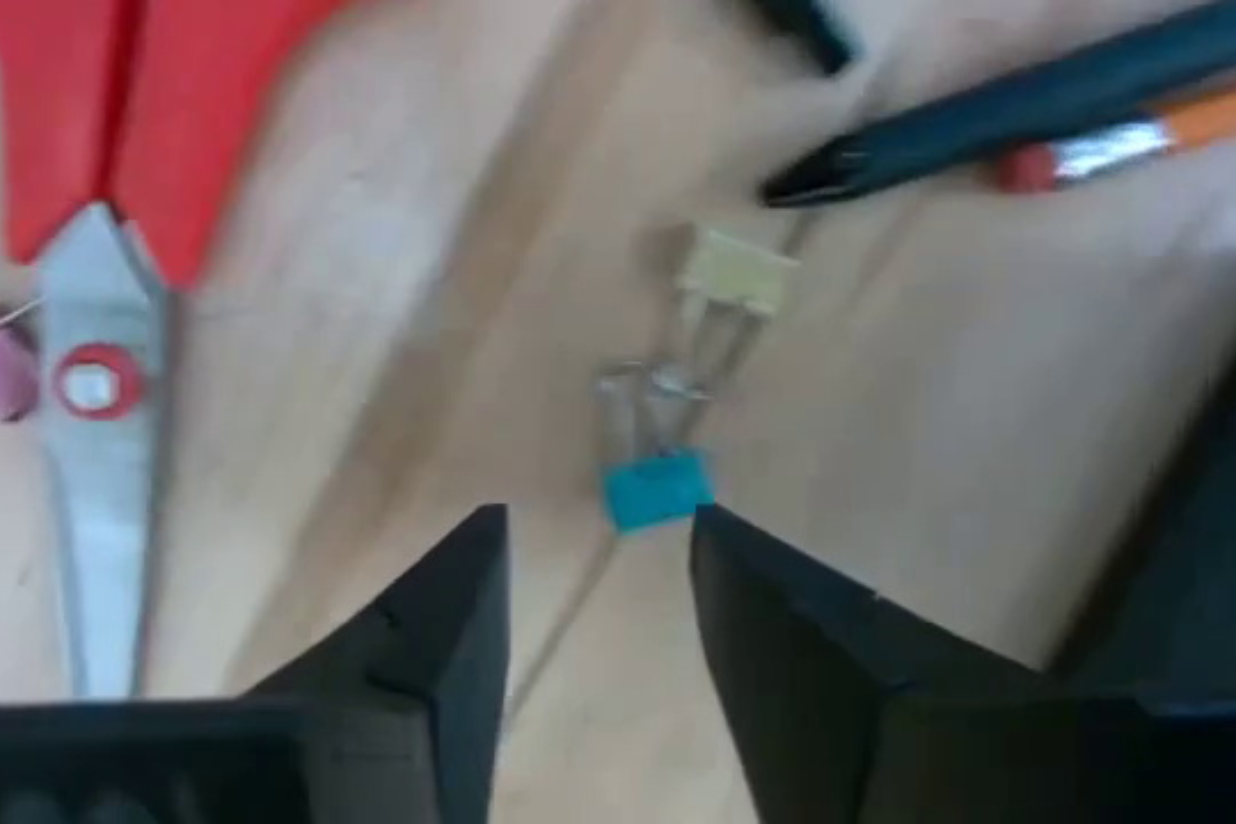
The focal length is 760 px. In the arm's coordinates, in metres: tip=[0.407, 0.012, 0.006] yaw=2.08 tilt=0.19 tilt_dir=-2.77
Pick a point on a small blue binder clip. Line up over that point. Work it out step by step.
Small blue binder clip: pixel (653, 490)
Where the gripper would land: (614, 525)
Offset right in the image: about 0.006 m
Offset up in the image: about 0.006 m
Image right, in the arm's axes = (cos(yaw), sin(yaw)) = (cos(2.08), sin(2.08)) = (-0.487, 0.873)
Image up, in the arm's axes = (-sin(yaw), cos(yaw)) = (-0.873, -0.487)
Move = offset right * image right + offset up * image up = 0.006 * (-0.487, 0.873) + 0.006 * (-0.873, -0.487) = (-0.008, 0.002) m
New position = tip + move = (0.407, 0.012) + (-0.008, 0.002) = (0.399, 0.014) m
Distance to move = sqrt((-0.008)^2 + 0.002^2) = 0.008 m
Lined up already (within 0.02 m)? 0.008 < 0.02, so yes
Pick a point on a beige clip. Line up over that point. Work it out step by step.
Beige clip: pixel (735, 271)
Where the gripper would land: (614, 525)
Offset right in the image: about 0.017 m
Offset up in the image: about 0.039 m
Image right, in the arm's axes = (cos(yaw), sin(yaw)) = (cos(2.08), sin(2.08)) = (-0.487, 0.873)
Image up, in the arm's axes = (-sin(yaw), cos(yaw)) = (-0.873, -0.487)
Move = offset right * image right + offset up * image up = 0.017 * (-0.487, 0.873) + 0.039 * (-0.873, -0.487) = (-0.042, -0.004) m
New position = tip + move = (0.407, 0.012) + (-0.042, -0.004) = (0.365, 0.008) m
Distance to move = sqrt((-0.042)^2 + (-0.004)^2) = 0.042 m
Lined up already (within 0.02 m)? 0.042 >= 0.02, so no
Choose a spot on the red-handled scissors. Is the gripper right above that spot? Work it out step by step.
Red-handled scissors: pixel (106, 273)
Where the gripper would land: (614, 525)
Offset right in the image: about -0.071 m
Offset up in the image: about 0.039 m
Image right, in the arm's axes = (cos(yaw), sin(yaw)) = (cos(2.08), sin(2.08)) = (-0.487, 0.873)
Image up, in the arm's axes = (-sin(yaw), cos(yaw)) = (-0.873, -0.487)
Move = offset right * image right + offset up * image up = -0.071 * (-0.487, 0.873) + 0.039 * (-0.873, -0.487) = (0.001, -0.081) m
New position = tip + move = (0.407, 0.012) + (0.001, -0.081) = (0.408, -0.069) m
Distance to move = sqrt(0.001^2 + (-0.081)^2) = 0.081 m
Lined up (within 0.02 m)? 0.081 >= 0.02, so no
